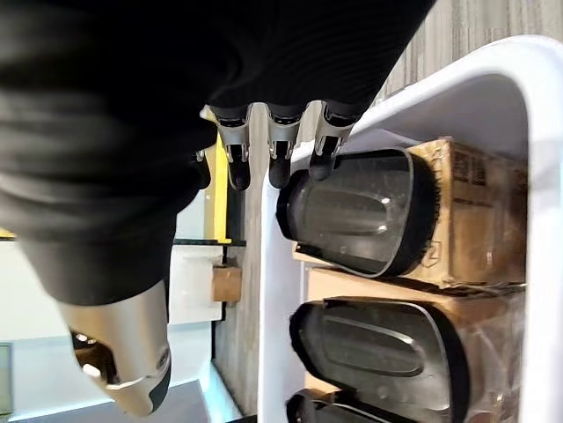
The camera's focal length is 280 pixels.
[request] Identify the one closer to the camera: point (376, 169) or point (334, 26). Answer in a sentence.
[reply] Point (334, 26) is nearer the lens.
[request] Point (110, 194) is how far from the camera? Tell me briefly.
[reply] Looks like 53 millimeters.
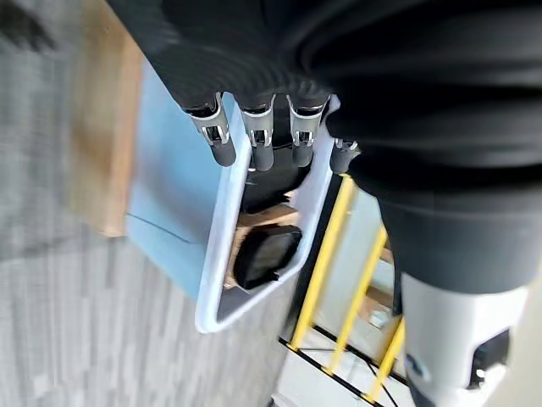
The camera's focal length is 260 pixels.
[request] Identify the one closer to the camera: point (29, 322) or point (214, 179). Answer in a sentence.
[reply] Point (214, 179) is nearer the lens.
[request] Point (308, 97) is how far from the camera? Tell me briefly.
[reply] Looks like 117 millimeters.
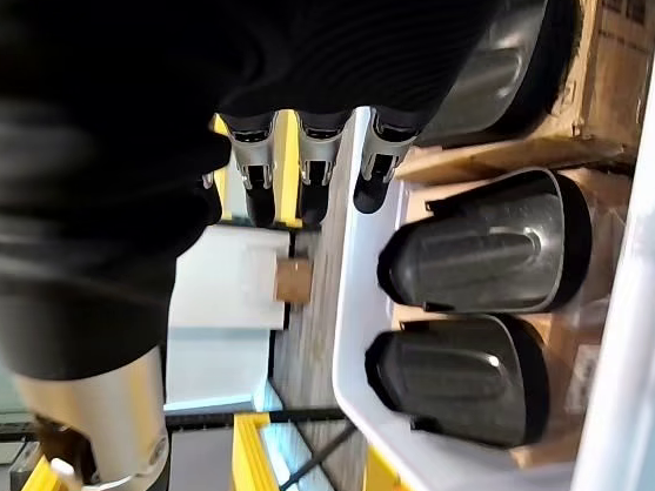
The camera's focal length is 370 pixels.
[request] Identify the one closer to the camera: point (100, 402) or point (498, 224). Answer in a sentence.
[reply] Point (100, 402) is nearer the lens.
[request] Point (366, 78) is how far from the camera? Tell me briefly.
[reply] Looks like 80 millimeters.
